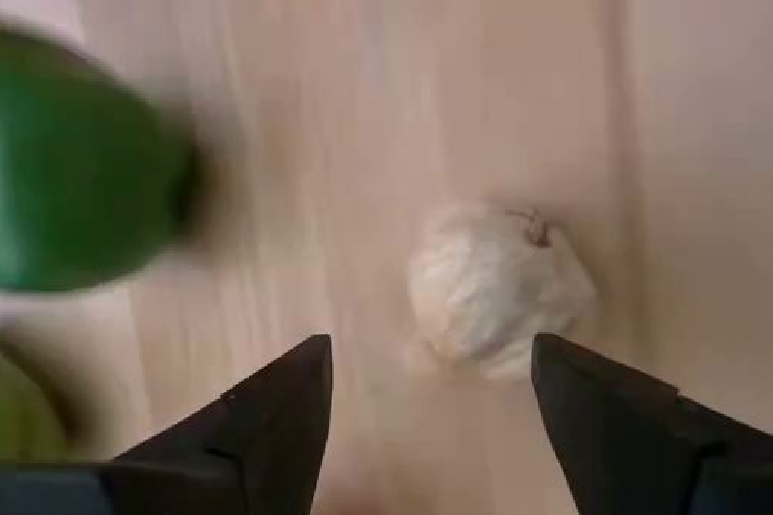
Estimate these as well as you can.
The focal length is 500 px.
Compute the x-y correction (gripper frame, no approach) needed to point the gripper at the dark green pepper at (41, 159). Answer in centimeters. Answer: In the gripper frame, pointing the fingers straight at the dark green pepper at (41, 159) calls for a shift of 10.0 cm to the left and 4.1 cm up.
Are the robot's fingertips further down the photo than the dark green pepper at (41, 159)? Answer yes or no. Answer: Yes.
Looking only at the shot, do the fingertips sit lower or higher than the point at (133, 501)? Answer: In the shot, the fingertips appear higher than the point at (133, 501).
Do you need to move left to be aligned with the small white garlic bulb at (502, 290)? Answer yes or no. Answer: No.
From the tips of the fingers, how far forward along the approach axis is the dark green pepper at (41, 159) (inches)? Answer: Around 1.3 in to go.
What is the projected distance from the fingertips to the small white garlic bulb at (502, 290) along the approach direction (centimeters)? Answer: The small white garlic bulb at (502, 290) is 1.9 cm ahead.
